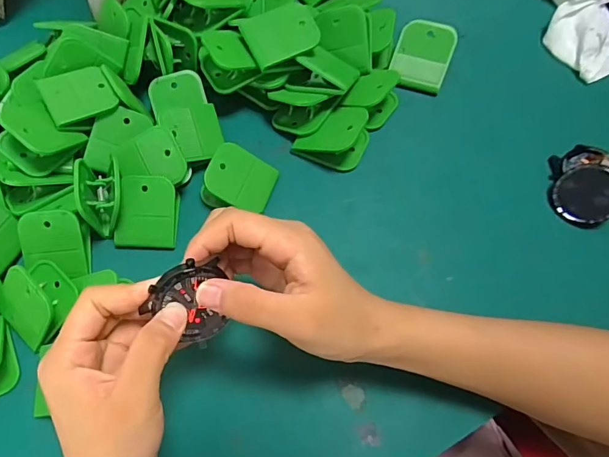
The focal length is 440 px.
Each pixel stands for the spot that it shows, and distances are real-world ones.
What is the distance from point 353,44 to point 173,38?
0.514ft

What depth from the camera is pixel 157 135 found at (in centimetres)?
33.1

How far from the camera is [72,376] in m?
0.20

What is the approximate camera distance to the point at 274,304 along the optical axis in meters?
0.21

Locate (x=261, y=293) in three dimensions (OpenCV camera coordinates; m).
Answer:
(-0.022, 0.032, 0.215)

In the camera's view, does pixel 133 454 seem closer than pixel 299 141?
Yes

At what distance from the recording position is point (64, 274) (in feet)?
0.98

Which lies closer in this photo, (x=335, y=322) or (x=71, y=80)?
(x=335, y=322)

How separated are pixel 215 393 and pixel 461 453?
29.5cm

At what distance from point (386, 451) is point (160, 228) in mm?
220

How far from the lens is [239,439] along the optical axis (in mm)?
274

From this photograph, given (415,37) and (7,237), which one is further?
(415,37)

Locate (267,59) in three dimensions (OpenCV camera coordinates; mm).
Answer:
(-32, -133, 351)

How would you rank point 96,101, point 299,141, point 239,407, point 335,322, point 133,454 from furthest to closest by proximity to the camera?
point 299,141 → point 96,101 → point 239,407 → point 335,322 → point 133,454

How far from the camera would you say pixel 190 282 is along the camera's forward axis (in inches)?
8.75

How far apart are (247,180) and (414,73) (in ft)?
0.59

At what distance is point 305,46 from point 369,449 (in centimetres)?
29.6

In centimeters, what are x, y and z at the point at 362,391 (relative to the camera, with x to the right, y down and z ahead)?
(3.7, 11.1, 30.6)

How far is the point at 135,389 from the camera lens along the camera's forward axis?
191 mm

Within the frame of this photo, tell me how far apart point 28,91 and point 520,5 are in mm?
450

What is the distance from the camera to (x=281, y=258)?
231 mm

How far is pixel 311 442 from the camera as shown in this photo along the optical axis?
0.28 metres

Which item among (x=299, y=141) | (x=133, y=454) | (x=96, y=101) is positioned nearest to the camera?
(x=133, y=454)
